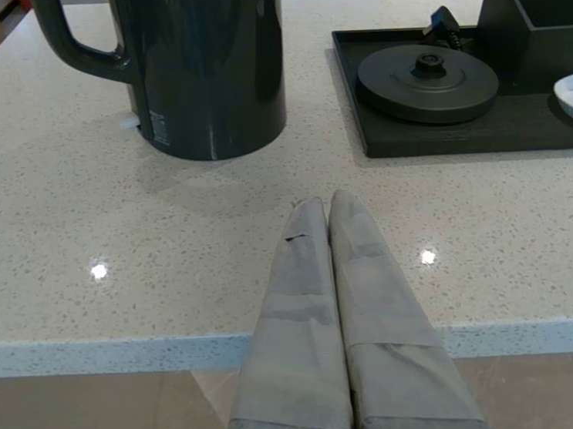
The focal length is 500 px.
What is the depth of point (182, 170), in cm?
43.6
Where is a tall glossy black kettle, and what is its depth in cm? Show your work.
Position in the image: (196, 58)
Endpoints: (61, 58), (282, 58)
Apparent size = 282 - 61 = 221 px
Real size ~ 16.8 cm
Distance from the camera = focal length * real size / apparent size = 500 * 16.8 / 221 = 38.0 cm
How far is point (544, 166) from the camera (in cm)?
43.0
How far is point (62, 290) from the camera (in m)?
0.341
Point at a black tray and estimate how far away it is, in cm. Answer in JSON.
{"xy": [528, 124], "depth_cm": 46.9}
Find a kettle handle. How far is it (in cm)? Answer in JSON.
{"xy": [103, 64], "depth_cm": 36.2}
